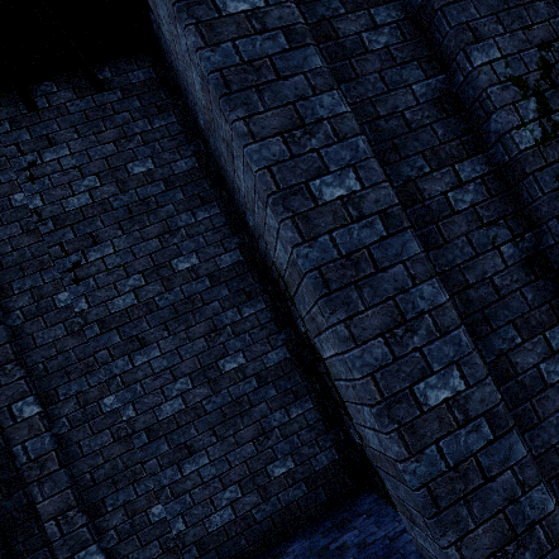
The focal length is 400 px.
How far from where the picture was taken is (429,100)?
331 cm

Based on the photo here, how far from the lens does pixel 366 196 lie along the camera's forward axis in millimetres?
2732

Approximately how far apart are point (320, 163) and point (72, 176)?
4.61 metres

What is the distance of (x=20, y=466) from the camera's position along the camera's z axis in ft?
16.7

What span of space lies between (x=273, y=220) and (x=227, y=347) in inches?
126

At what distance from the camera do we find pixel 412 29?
3.47 metres

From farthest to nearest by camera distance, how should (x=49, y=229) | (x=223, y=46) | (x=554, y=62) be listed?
(x=49, y=229), (x=554, y=62), (x=223, y=46)

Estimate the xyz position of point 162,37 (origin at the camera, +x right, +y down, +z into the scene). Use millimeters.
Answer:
(-1510, -3203, 5895)

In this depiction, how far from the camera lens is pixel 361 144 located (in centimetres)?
283

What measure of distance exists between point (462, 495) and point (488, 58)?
10.5 feet

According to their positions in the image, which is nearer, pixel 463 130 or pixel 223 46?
pixel 223 46

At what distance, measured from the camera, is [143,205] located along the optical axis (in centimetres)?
609

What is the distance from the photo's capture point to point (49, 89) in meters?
6.42

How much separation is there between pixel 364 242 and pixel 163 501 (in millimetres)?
4417

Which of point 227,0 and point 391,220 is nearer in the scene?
point 391,220

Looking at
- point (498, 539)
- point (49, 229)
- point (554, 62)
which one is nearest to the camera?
point (498, 539)

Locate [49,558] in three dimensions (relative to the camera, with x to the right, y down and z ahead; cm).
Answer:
(-277, 343, 508)

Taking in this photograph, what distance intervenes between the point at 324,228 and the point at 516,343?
1.71 metres

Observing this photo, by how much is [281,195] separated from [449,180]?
4.70ft

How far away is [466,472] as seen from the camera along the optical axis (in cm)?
232

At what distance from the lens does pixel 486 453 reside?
235 cm

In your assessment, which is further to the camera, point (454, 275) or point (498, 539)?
point (454, 275)

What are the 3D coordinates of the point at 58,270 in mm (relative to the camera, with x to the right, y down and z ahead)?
(-2872, -94, 5778)
